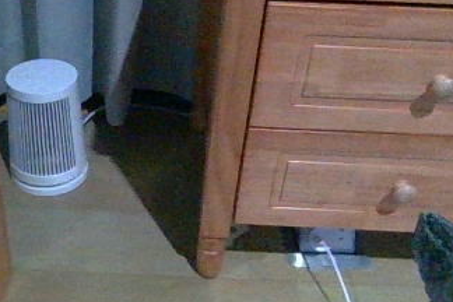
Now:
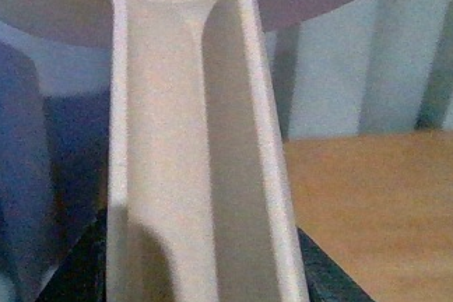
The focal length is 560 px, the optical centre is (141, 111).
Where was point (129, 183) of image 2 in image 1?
moved
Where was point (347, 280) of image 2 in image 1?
on the gripper
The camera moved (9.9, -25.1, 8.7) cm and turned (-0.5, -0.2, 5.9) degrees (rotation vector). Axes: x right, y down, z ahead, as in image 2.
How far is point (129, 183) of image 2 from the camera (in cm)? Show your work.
Match in image 1: it moved, so can't triangulate
Estimated depth ≈ 8.6 cm
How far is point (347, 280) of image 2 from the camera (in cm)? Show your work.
Match in image 1: it moves with the camera, so can't triangulate
Estimated depth ≈ 7.9 cm
